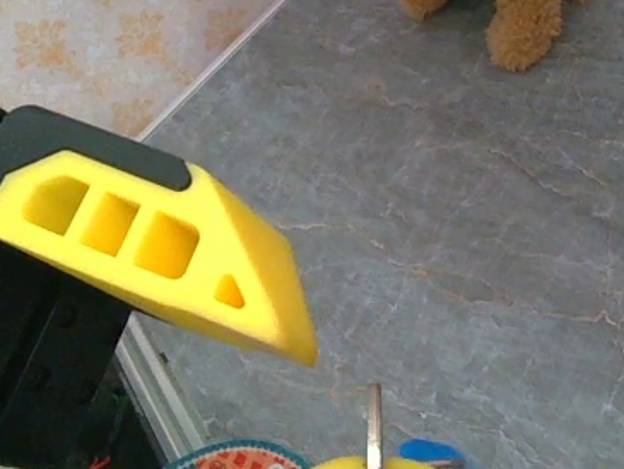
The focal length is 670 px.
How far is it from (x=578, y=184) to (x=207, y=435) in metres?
0.31

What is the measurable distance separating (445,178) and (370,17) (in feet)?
0.65

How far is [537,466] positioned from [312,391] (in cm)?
15.8

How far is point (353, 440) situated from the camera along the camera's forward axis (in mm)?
419

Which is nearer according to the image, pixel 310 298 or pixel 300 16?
pixel 310 298

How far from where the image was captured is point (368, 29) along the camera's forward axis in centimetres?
58.6

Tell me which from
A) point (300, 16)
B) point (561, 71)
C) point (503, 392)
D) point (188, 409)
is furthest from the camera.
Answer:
point (300, 16)

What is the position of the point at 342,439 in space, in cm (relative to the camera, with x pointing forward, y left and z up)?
(42.4, -2.0, -13.0)

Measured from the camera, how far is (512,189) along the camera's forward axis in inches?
17.36

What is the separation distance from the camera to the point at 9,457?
6.27 inches

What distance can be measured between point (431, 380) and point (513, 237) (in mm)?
107

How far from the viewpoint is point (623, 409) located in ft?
1.13

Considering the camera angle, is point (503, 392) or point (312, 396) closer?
point (503, 392)

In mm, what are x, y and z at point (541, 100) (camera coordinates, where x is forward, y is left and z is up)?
(461, -163, 95)

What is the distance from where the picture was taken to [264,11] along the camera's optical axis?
75.8 centimetres

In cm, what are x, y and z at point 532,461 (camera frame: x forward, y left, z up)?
(35.8, -12.2, -12.6)

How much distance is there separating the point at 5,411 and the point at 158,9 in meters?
0.61

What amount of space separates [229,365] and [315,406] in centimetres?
8.3

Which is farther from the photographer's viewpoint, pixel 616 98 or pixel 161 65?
pixel 161 65

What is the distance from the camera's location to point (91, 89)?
0.71m

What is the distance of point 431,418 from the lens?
39.9cm

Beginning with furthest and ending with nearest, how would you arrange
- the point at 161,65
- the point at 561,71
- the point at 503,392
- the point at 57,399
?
the point at 161,65 > the point at 561,71 > the point at 503,392 > the point at 57,399

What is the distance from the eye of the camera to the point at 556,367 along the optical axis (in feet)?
1.23
